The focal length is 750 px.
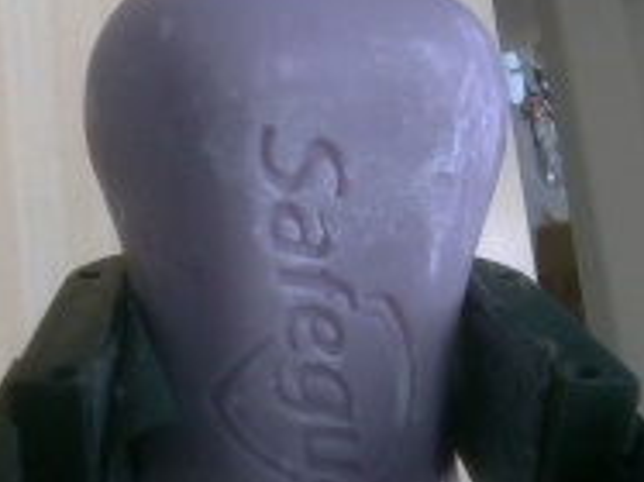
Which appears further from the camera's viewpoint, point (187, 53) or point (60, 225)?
point (60, 225)

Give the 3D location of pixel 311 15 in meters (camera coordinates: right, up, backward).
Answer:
(-0.001, 0.022, -0.073)

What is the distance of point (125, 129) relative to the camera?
7.3 centimetres

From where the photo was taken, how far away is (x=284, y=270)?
0.245 feet

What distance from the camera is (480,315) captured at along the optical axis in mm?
85

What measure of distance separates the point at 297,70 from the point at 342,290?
0.022m

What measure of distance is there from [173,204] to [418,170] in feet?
0.080

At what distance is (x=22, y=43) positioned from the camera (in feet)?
0.720

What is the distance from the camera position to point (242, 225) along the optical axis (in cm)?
7.3

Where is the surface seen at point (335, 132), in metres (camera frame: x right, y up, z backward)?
(0.001, 0.010, -0.073)

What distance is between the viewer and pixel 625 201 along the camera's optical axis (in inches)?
41.57

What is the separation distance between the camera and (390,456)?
80 mm

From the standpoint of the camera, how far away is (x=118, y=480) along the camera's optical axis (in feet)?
0.251

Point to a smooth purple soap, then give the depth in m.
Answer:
(294,263), 0.075 m

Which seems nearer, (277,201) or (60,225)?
(277,201)

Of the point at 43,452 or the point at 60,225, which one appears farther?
the point at 60,225
